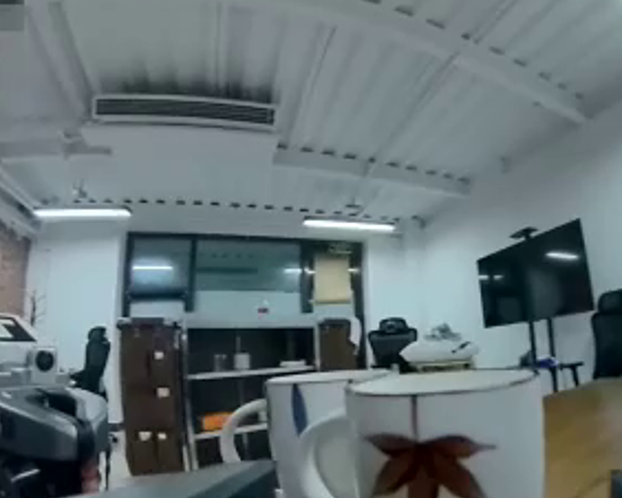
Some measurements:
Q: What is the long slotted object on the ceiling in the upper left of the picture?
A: It is an air vent.
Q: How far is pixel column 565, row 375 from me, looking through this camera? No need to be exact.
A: 2.0 metres.
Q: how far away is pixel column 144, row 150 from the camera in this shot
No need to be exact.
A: 3.1 metres.
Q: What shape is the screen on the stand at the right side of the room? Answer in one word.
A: Rectangular
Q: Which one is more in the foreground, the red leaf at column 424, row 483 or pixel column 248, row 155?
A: The red leaf at column 424, row 483.
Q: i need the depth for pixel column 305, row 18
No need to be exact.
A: 2.2 metres.
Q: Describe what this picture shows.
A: An office-like room with two white mugs close to the camera, and shelves, black chairs, a screen on a stand and ceiling lights behind them.
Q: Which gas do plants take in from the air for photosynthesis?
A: Carbon dioxide
